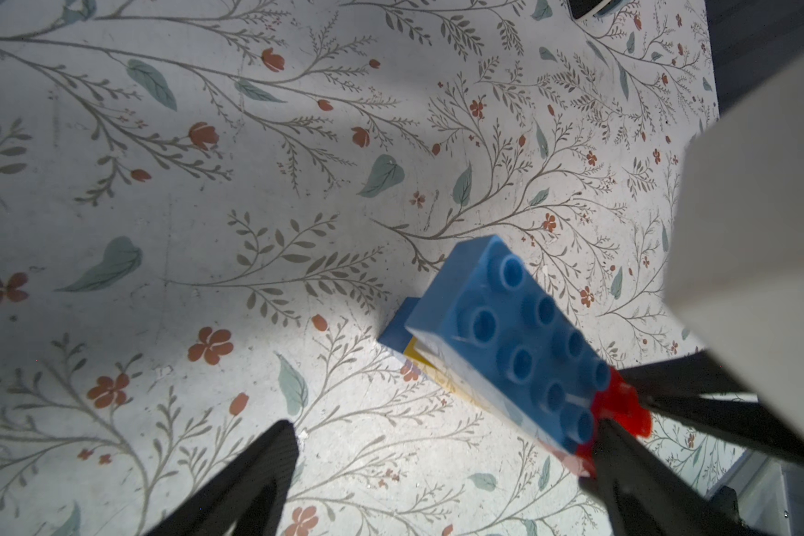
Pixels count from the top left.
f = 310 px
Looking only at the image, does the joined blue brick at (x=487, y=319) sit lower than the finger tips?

No.

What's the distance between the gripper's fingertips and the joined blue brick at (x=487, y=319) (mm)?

Approximately 41 millimeters.

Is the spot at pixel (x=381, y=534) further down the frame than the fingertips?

Yes.

